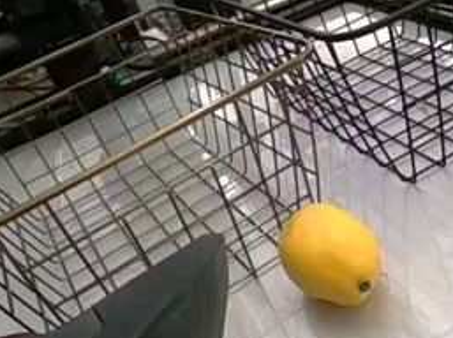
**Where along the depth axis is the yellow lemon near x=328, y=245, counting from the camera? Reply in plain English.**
In camera coordinates, the yellow lemon near x=328, y=245 has a depth of 30.2 cm.

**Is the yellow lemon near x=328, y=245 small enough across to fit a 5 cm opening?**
no

